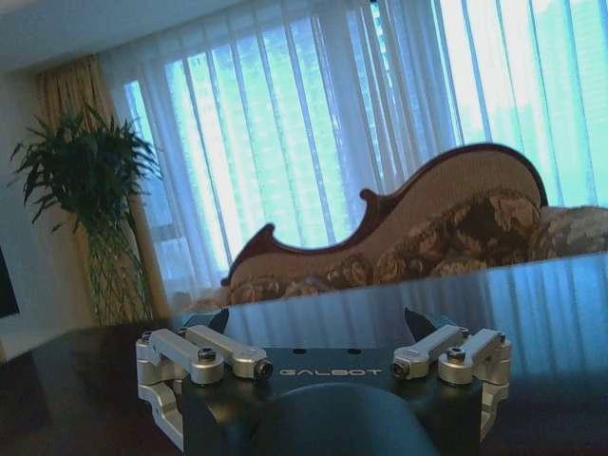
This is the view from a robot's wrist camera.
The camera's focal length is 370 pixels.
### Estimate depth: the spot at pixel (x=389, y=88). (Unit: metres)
2.398 metres

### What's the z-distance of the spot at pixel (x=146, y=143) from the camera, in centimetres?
223.1 centimetres

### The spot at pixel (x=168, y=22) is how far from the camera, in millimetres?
2324 millimetres

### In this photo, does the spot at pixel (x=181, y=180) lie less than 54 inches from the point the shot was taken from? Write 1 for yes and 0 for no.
0

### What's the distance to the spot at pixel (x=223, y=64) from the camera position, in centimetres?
257.8 centimetres

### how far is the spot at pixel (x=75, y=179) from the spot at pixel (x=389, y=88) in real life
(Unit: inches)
76.5 inches

